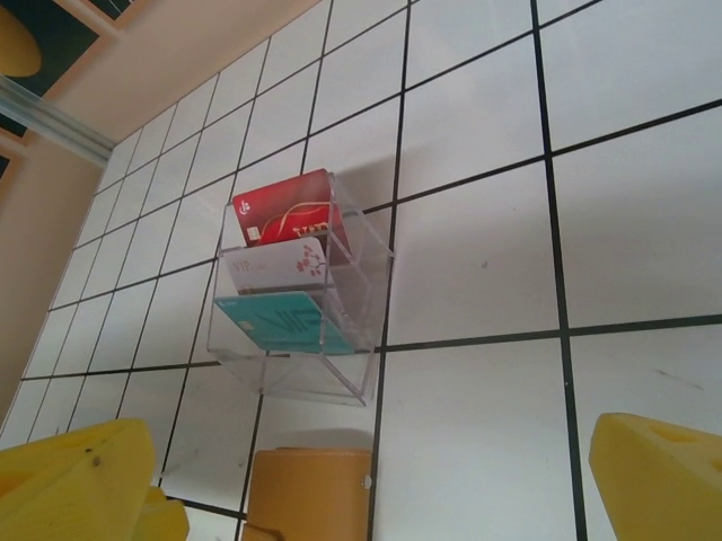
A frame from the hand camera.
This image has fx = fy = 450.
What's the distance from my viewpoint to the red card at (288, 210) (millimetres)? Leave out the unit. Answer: 269
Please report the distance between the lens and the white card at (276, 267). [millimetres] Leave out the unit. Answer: 269
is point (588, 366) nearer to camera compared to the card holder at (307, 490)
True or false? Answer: True
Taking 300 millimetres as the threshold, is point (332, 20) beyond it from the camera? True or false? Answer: True
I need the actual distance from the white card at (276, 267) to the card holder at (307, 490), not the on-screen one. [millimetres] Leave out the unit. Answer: 125
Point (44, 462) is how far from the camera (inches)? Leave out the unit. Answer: 3
